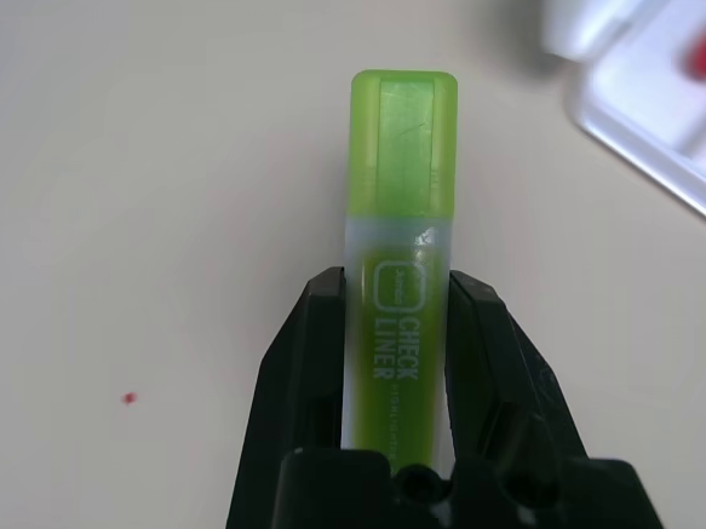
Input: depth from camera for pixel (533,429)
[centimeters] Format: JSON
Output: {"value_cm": 7.4}
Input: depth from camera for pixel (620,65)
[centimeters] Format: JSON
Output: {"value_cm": 17.5}
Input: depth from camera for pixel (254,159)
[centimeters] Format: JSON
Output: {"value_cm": 19.8}
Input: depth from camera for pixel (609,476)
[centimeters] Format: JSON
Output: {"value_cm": 6.2}
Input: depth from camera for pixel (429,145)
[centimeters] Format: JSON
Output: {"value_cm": 10.3}
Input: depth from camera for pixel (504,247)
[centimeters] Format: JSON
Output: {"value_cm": 17.5}
